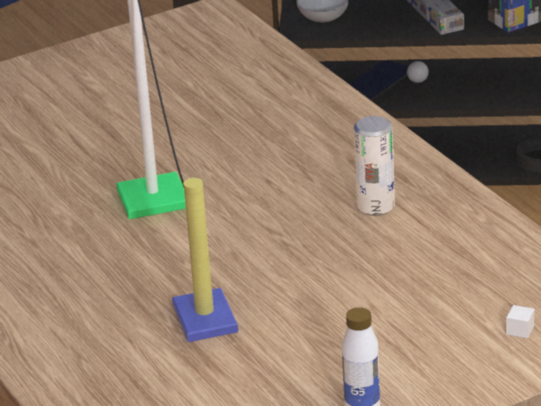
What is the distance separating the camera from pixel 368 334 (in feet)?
8.32

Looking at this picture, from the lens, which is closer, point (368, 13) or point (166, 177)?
point (166, 177)

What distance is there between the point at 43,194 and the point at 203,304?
0.42 metres

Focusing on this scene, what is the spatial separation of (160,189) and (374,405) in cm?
59.4

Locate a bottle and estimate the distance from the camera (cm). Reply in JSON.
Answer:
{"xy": [360, 360], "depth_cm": 254.1}

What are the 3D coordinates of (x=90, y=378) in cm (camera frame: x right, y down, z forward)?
(-22.6, 22.0, 268.6)

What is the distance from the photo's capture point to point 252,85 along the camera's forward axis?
331.1cm

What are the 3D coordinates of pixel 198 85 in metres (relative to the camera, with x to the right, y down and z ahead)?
(-0.112, -0.183, 3.324)

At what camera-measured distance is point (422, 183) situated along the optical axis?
303.8 centimetres

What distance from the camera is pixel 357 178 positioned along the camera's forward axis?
2955mm

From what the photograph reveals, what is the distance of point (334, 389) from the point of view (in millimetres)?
2637

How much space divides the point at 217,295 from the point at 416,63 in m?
1.57

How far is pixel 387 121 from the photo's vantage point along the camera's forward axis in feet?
9.59

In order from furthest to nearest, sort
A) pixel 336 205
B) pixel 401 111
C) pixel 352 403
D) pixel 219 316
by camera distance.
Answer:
pixel 401 111 > pixel 336 205 > pixel 219 316 > pixel 352 403

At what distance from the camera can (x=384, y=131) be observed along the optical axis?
2904 mm

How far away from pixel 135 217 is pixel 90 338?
28.8 centimetres

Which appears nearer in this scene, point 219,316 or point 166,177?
point 219,316

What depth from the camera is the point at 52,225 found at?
118.05 inches
